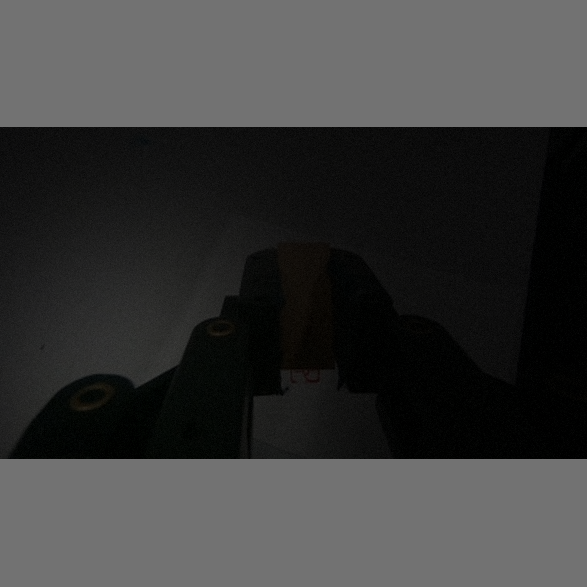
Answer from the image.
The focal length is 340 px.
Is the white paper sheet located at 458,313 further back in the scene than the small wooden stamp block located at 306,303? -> Yep
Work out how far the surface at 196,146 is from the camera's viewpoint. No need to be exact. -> I'd estimate 198 millimeters.
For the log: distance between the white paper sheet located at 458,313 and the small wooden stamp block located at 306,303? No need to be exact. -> Somewhere around 91 millimeters.
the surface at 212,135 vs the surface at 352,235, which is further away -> Looks like the surface at 212,135.
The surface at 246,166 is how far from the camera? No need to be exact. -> Estimated at 192 millimeters.
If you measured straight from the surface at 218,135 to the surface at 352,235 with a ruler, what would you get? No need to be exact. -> About 104 millimeters, straight-line.
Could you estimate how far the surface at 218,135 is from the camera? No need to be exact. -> It's roughly 201 millimeters from the lens.
